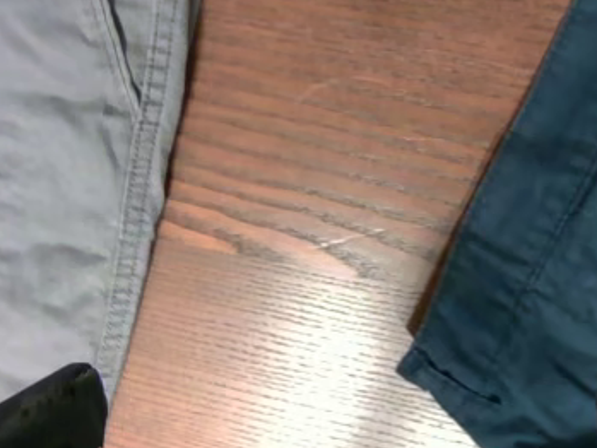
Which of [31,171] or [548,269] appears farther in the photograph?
[31,171]

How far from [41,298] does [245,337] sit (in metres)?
0.099

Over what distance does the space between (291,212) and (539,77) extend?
0.129 meters

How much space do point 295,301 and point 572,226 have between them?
136 mm

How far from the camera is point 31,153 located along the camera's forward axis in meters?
0.266

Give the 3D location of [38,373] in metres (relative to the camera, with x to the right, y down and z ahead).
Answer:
(-0.128, 0.074, 0.293)

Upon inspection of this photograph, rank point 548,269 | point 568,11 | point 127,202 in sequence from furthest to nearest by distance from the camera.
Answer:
point 127,202, point 548,269, point 568,11

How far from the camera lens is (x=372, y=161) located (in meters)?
0.257

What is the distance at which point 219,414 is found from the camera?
300 mm

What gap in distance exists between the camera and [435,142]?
0.249 metres

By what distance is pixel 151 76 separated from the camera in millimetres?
252

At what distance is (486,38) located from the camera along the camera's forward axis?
23.5 cm

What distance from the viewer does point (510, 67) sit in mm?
235

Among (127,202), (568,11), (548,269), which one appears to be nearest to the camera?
(568,11)

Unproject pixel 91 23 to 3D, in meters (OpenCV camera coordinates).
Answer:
(-0.088, -0.086, 0.242)

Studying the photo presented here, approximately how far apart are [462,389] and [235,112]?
0.170m

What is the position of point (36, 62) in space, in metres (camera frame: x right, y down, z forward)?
(-0.114, -0.071, 0.251)

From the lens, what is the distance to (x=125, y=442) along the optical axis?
0.316 m

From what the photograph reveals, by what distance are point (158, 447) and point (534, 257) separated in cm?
22.0

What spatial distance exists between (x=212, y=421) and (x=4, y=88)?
19.1cm

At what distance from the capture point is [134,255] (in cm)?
27.8

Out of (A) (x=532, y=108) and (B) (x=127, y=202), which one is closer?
(A) (x=532, y=108)

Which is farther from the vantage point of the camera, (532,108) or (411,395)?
(411,395)
